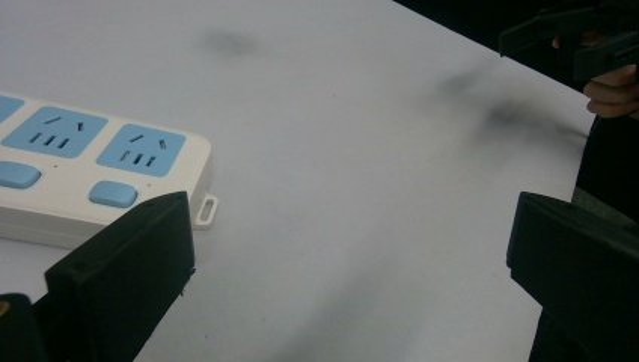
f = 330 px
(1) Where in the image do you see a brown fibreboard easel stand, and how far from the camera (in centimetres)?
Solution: No brown fibreboard easel stand in view.
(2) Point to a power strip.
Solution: (82, 172)
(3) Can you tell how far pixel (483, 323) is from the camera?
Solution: 18.2 cm.
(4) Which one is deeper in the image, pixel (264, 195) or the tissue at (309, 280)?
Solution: No tissue in view.
